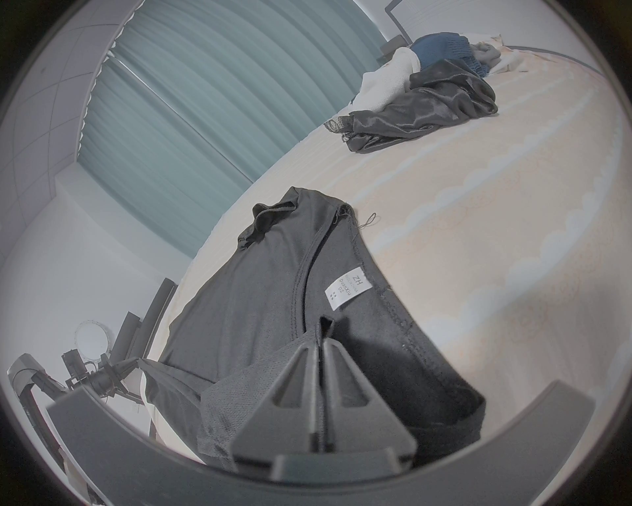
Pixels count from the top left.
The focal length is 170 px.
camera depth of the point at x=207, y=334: 222 millimeters
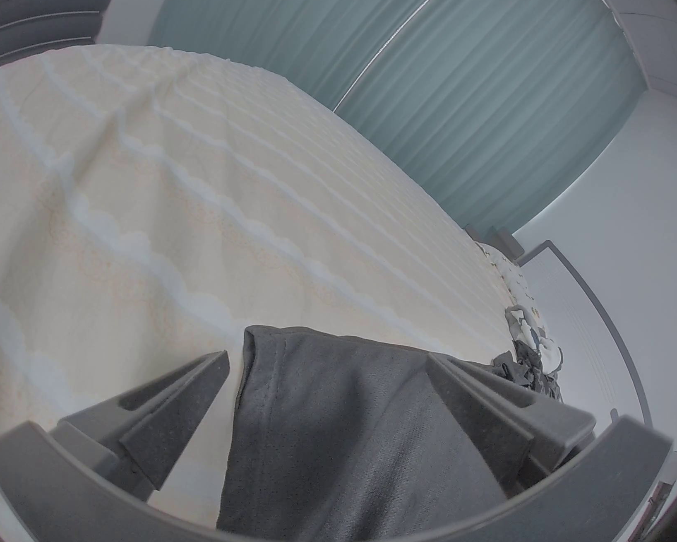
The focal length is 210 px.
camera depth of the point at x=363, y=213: 313 millimeters
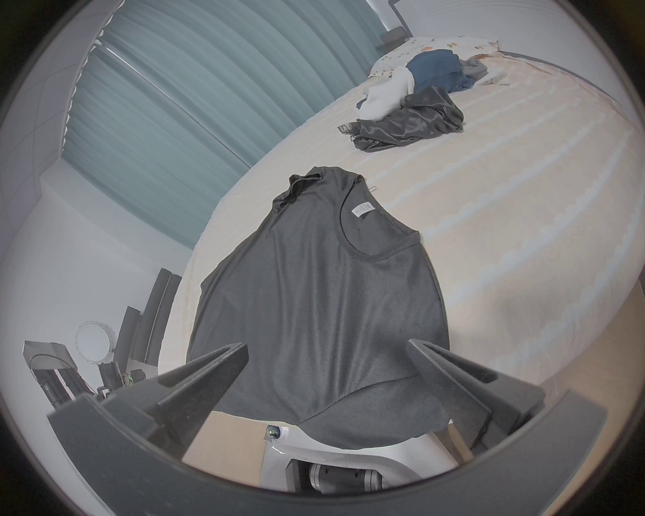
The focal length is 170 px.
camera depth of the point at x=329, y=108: 851 millimeters
